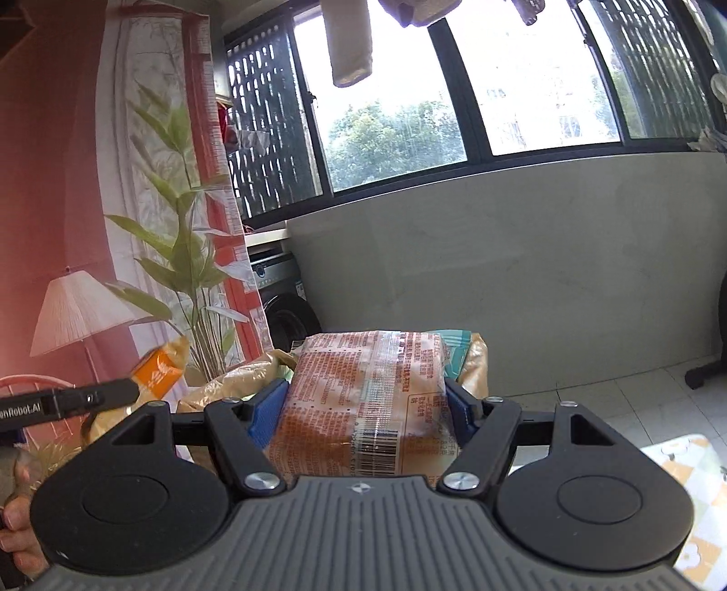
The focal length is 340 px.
The spot at pixel (226,334) further away than the spot at pixel (563,256)?
nope
Which is at a greater distance from the camera, the spot at pixel (85,308) or the spot at pixel (133,524)?
the spot at pixel (85,308)
The spot at pixel (429,39) is how far from the camera?
48.4 inches
